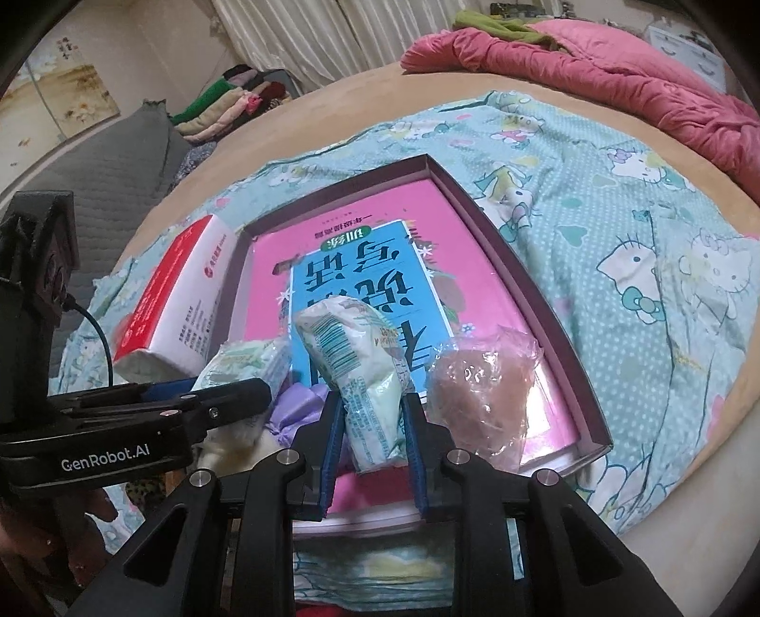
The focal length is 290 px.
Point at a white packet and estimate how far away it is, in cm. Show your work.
Pixel: (352, 343)
Edge pixels: (332, 296), (404, 463)
Apparent size = √((404 − 332)² + (463 − 296)²) = 182 px
Real size ≈ 7.3 cm
Distance from the camera = focal length × real size ÷ apparent size = 290 × 7.3 ÷ 182 = 11.6 cm
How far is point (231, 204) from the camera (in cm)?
49.0
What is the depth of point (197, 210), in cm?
55.6
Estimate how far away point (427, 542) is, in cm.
11.8
